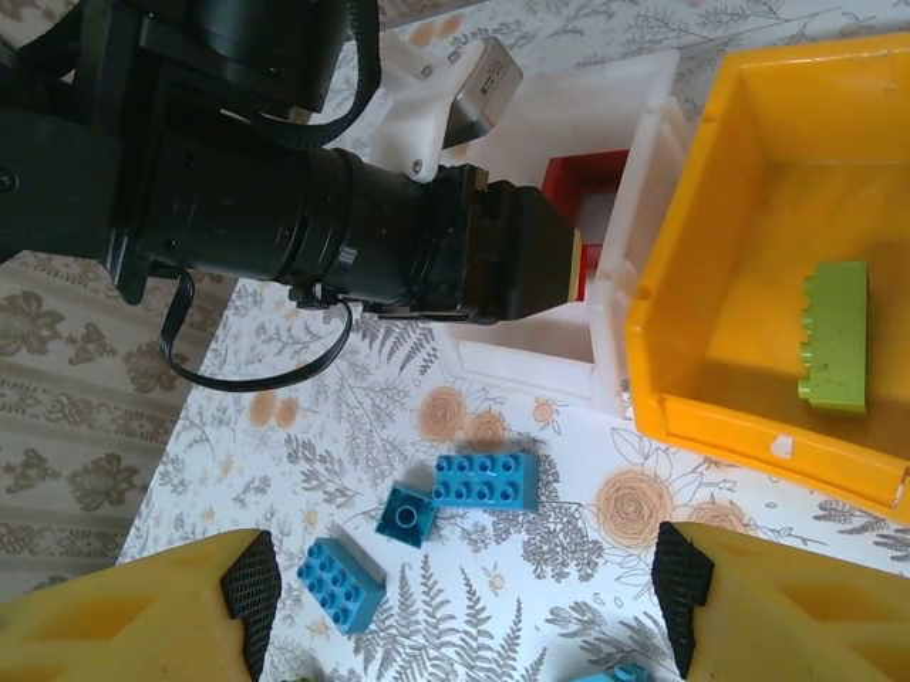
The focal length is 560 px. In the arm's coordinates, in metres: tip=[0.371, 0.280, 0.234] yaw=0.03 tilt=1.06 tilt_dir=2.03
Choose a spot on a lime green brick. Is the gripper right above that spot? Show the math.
Lime green brick: at (836, 338)
Going straight down, the gripper lands at: (744, 593)
Gap right in the image ≈ 0.066 m
Gap up in the image ≈ 0.094 m
Image right, in the arm's axes = (cos(yaw), sin(yaw)) = (cos(0.03), sin(0.03)) = (1.000, 0.030)
Image up, in the arm's axes = (-sin(yaw), cos(yaw)) = (-0.030, 1.000)
Move = gap right × image right + gap up × image up = 0.066 × (1.000, 0.030) + 0.094 × (-0.030, 1.000) = (0.063, 0.096) m
Goal = tip + move = (0.371, 0.280) + (0.063, 0.096) = (0.434, 0.376) m
Distance to move = √(0.063² + 0.096²) = 0.115 m
Lined up (within 0.02 m)? 0.115 ≥ 0.02, so no
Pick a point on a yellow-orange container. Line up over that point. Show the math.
Yellow-orange container: at (683, 314)
Going straight down, the gripper lands at: (744, 593)
Gap right in the image ≈ 0.010 m, ignoring height (the point only appears left of the landing spot because of the viewpoint)
Gap up in the image ≈ 0.119 m
Image right, in the arm's axes = (cos(yaw), sin(yaw)) = (cos(0.03), sin(0.03)) = (1.000, 0.030)
Image up, in the arm's axes = (-sin(yaw), cos(yaw)) = (-0.030, 1.000)
Move = gap right × image right + gap up × image up = 0.010 × (1.000, 0.030) + 0.119 × (-0.030, 1.000) = (0.006, 0.119) m
Goal = tip + move = (0.371, 0.280) + (0.006, 0.119) = (0.377, 0.399) m
Distance to move = √(0.006² + 0.119²) = 0.119 m
Lined up already (within 0.02 m)? 0.119 ≥ 0.02, so no
